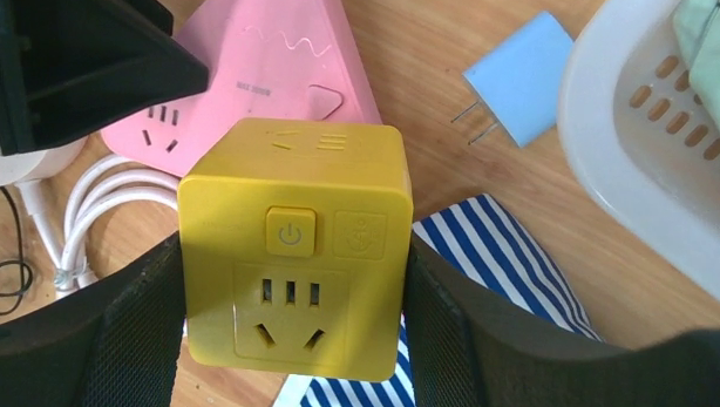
further back: the point at <468, 149> or the point at <342, 72>: point at <468, 149>
point-to-point distance the point at <283, 176>–the point at <43, 60> (centimetres): 10.5
the point at <342, 72> distance from the point at <455, 226> (centimetres): 8.7
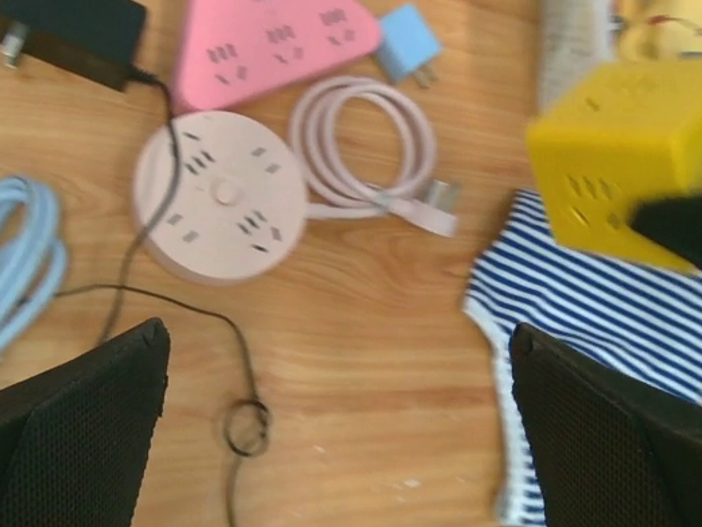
further back: the point at <588, 367> or the point at <431, 429>: point at <431, 429>
point-to-point distance the point at <588, 367>–the point at <136, 85> (centimetres): 32.7
the point at <2, 81> distance from the point at <631, 92> (centimetres): 32.0
